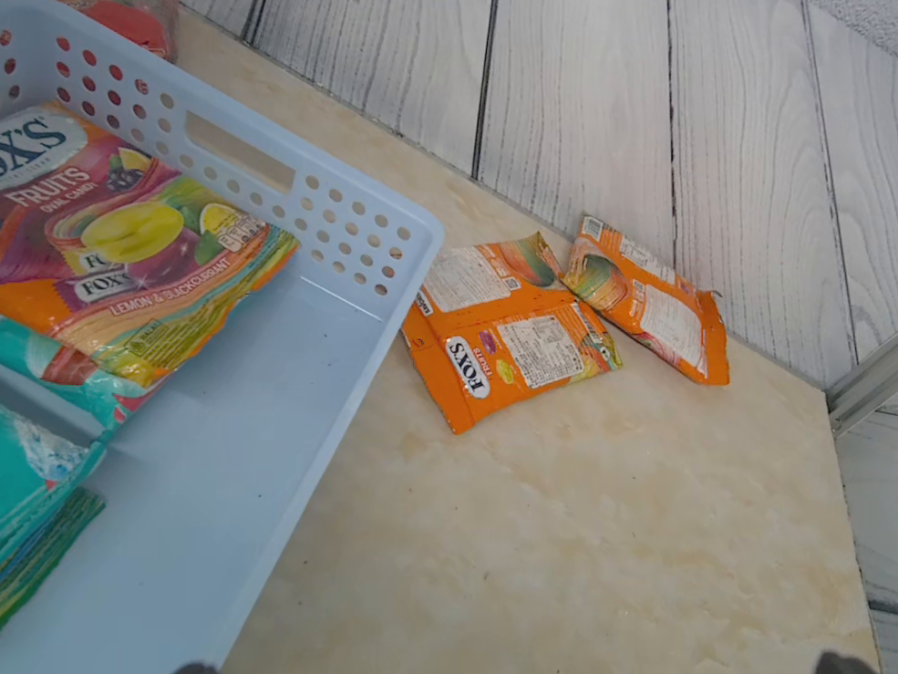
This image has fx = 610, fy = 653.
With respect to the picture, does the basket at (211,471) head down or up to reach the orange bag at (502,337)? up
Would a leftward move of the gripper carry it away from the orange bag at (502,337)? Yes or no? no
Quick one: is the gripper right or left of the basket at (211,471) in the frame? right
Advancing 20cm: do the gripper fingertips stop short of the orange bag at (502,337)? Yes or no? yes
